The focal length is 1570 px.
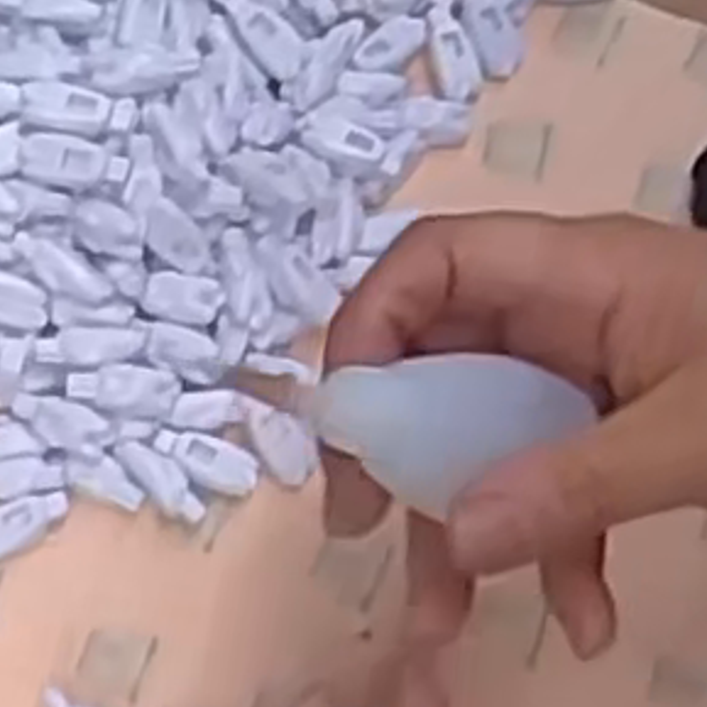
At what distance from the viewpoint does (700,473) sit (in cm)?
30.2

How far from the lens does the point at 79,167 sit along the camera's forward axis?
40.1cm

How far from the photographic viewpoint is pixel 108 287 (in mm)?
405

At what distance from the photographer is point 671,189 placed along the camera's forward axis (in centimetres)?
44.7

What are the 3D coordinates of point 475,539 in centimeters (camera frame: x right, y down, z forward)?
(2.3, 3.5, 29.8)

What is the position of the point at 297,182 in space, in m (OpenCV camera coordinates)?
(-0.015, -0.045, 0.416)

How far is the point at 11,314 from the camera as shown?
406mm

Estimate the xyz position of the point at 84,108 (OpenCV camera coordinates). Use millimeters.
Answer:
(-70, -64, 407)

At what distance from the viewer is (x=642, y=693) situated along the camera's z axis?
38.9 centimetres

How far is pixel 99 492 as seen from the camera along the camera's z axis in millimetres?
406

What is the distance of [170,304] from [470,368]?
129 millimetres

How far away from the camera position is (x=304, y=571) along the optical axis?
0.403 meters

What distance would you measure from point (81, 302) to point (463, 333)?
12.5 cm

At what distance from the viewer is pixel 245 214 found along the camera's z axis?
423mm
